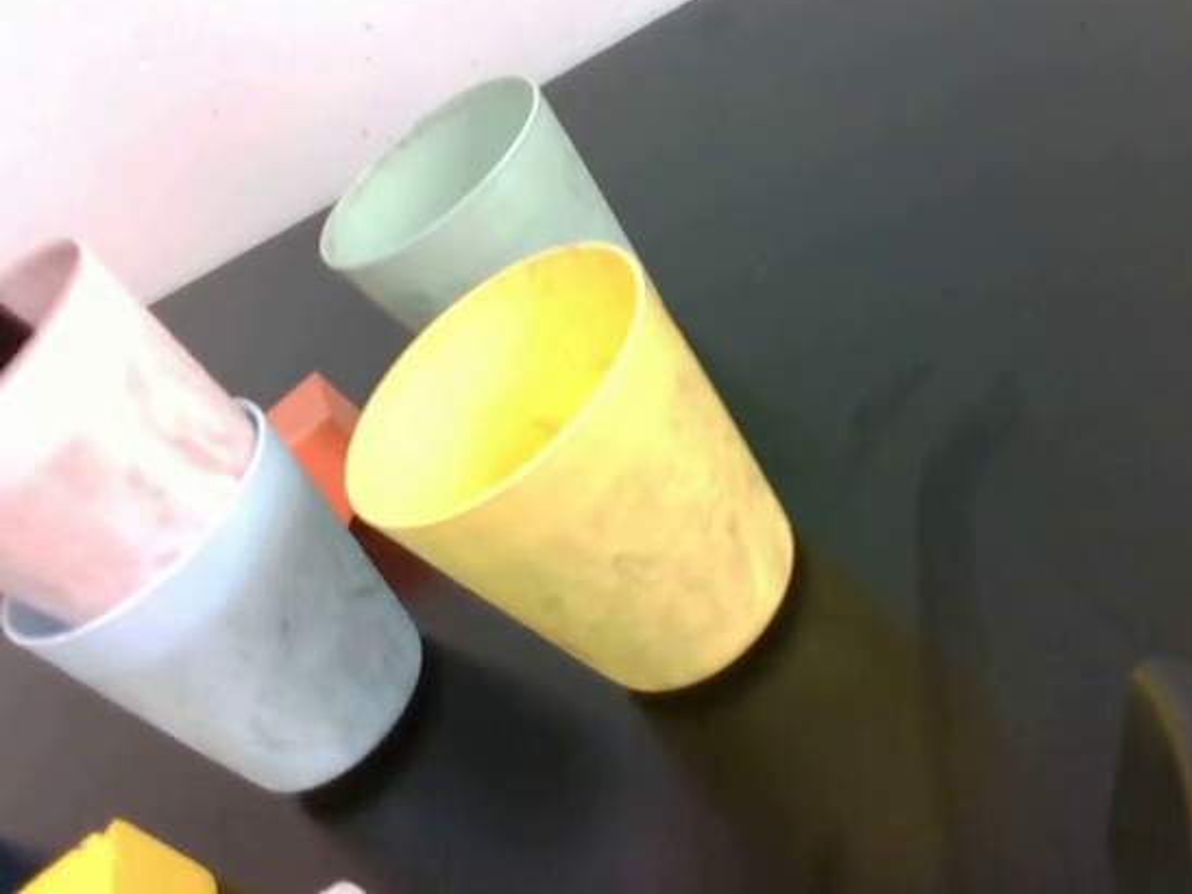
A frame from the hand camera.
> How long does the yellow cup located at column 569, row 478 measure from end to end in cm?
10.4 cm
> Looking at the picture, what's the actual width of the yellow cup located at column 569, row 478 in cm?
6.9 cm
